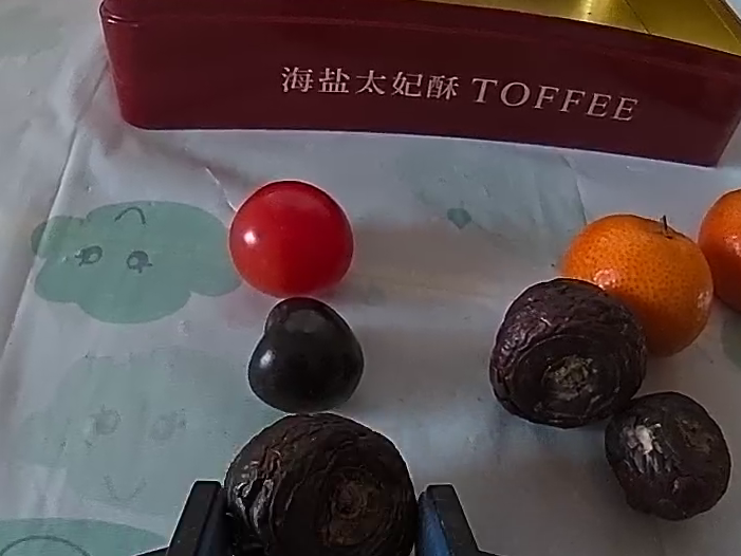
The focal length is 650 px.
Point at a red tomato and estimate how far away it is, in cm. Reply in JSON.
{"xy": [291, 238], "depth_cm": 15.6}
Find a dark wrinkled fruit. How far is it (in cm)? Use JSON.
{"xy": [319, 495], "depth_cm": 11.0}
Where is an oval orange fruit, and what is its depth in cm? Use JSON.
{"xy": [643, 261], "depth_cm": 14.4}
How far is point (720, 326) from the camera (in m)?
0.17
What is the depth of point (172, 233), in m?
0.18
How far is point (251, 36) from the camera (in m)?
0.18
